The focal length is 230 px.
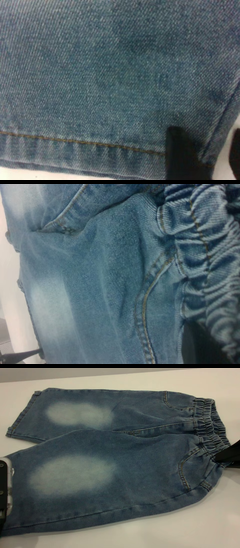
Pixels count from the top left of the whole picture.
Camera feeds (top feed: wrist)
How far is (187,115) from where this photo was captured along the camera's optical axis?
0.116 m

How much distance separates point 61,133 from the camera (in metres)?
0.129

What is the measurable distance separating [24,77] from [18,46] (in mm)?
16

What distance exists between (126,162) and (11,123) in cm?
6.7

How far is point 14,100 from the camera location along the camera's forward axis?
0.404 ft

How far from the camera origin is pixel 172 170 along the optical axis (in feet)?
0.277

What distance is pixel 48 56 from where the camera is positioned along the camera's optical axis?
4.33 inches

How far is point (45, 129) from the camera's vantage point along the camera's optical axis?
0.422 feet

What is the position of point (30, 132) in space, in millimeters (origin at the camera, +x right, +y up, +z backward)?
(-51, -22, -130)

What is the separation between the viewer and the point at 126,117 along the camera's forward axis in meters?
0.122

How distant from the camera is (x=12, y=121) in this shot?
0.128 meters

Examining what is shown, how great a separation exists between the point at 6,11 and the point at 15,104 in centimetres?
4.8

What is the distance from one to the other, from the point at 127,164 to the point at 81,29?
7.7cm

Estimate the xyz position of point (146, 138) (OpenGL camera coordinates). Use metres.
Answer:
(0.013, -0.025, -0.126)

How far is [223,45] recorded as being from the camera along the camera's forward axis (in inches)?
3.92

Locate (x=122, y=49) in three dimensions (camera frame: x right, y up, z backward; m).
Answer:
(0.000, 0.020, -0.106)

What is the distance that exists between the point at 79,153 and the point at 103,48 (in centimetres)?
6.2

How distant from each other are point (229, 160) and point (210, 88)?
1.91 inches
